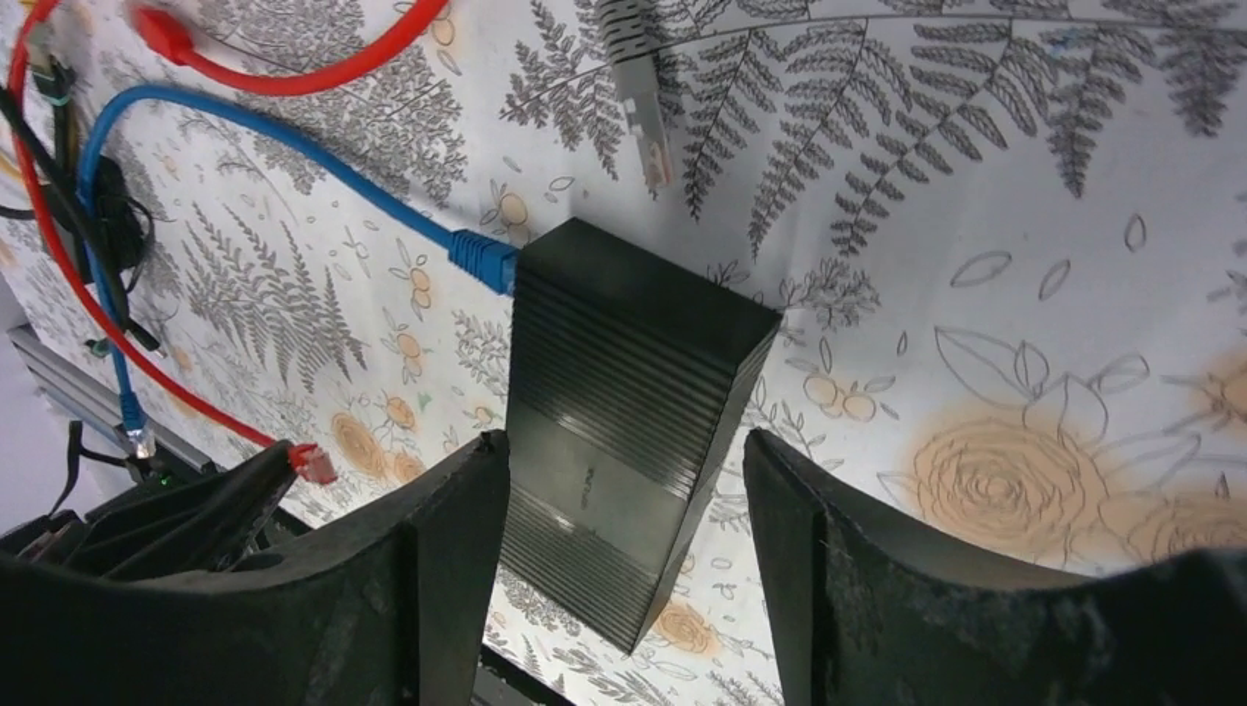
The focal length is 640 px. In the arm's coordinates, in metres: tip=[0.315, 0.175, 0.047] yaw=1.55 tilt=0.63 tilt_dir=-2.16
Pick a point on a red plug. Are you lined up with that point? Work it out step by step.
Red plug: pixel (166, 36)
Going straight down, the gripper lands at: (660, 403)
Error right in the image ≈ -0.215 m
Error up in the image ≈ 0.076 m
Image right, in the arm's axes = (cos(yaw), sin(yaw)) = (cos(1.55), sin(1.55)) = (0.021, 1.000)
Image up, in the arm's axes = (-sin(yaw), cos(yaw)) = (-1.000, 0.021)
Move = error right × image right + error up × image up = -0.215 × (0.021, 1.000) + 0.076 × (-1.000, 0.021) = (-0.081, -0.213) m
Target = tip + move = (0.315, 0.175) + (-0.081, -0.213) = (0.234, -0.038) m
Length of the move = √((-0.081)² + (-0.213)²) = 0.228 m
Lined up (within 0.02 m)? 0.228 ≥ 0.02, so no
